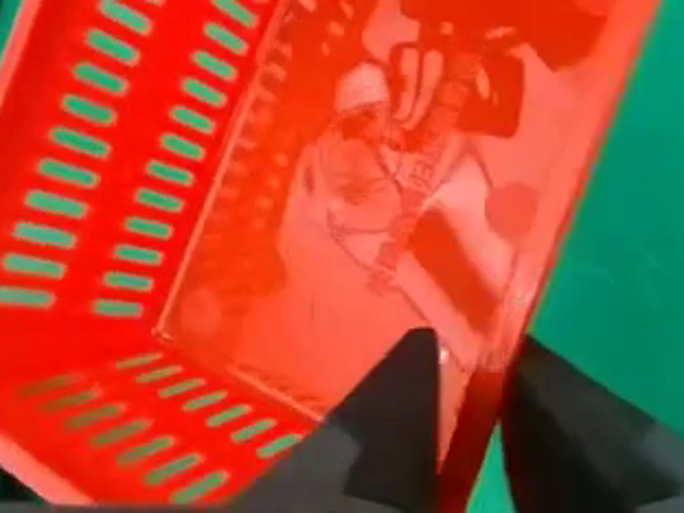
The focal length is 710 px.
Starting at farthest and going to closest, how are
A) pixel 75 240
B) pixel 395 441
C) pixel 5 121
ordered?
pixel 75 240 > pixel 5 121 > pixel 395 441

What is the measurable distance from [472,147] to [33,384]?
0.386 ft

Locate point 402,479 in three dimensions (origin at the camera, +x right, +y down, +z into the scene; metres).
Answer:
(0.006, 0.020, 0.064)

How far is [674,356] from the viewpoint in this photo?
0.210 meters

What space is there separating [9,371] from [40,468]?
0.043 metres

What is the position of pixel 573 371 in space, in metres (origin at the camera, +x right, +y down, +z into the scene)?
(0.029, 0.014, 0.087)

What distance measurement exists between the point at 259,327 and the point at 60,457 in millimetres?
61

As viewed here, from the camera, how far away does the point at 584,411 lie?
0.075 meters

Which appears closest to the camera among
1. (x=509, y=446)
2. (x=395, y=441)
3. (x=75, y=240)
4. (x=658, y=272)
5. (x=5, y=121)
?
(x=395, y=441)

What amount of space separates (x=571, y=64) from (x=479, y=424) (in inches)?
4.06

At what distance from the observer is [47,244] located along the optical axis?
6.91 inches

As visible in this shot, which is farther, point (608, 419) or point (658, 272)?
point (658, 272)

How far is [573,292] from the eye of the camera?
231 mm

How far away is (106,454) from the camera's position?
15.1 cm

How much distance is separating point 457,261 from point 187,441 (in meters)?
0.074

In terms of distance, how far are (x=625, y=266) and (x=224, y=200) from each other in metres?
0.129

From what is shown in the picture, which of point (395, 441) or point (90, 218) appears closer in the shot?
point (395, 441)

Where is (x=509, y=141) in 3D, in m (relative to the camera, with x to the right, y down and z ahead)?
(0.041, -0.028, 0.167)

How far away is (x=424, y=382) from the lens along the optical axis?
87 millimetres

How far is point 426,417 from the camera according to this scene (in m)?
0.078

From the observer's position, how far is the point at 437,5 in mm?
181

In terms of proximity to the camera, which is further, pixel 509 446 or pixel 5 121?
pixel 5 121

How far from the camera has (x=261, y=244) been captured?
194 mm
